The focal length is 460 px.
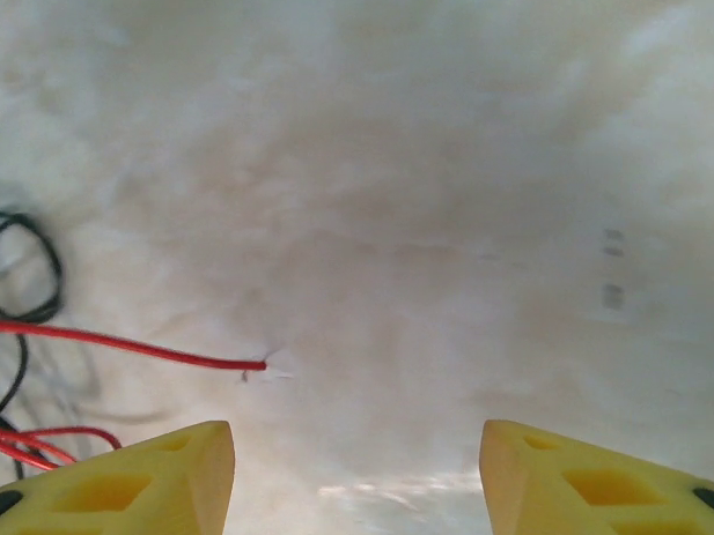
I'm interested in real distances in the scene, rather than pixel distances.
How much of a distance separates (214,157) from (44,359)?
139mm

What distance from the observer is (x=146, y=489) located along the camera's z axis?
0.214 feet

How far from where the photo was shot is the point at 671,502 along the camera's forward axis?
6.1cm

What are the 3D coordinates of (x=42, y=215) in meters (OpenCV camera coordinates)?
(-0.146, -0.024, 0.209)

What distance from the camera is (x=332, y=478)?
0.157 m

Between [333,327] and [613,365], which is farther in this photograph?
[333,327]

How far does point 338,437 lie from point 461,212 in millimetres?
86

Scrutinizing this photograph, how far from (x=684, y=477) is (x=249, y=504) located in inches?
5.96

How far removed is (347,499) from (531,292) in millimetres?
94

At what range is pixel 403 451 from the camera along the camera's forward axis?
0.146m

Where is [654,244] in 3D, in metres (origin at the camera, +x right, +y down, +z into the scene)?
(0.076, -0.006, 0.115)

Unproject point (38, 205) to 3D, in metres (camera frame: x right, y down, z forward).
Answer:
(-0.148, -0.029, 0.209)

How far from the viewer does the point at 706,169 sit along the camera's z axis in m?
0.110

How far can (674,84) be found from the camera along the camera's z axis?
11.1 cm

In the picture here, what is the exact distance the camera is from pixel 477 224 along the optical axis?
132 millimetres

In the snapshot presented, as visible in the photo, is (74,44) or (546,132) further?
(74,44)

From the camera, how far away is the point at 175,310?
0.592 feet

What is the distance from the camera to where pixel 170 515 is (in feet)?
0.208

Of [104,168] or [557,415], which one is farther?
[104,168]

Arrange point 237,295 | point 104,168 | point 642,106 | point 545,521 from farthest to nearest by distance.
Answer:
point 104,168, point 237,295, point 642,106, point 545,521

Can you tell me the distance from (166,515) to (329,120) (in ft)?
0.395

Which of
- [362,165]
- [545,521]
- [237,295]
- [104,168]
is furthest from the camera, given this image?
[104,168]

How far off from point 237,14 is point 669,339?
168 mm
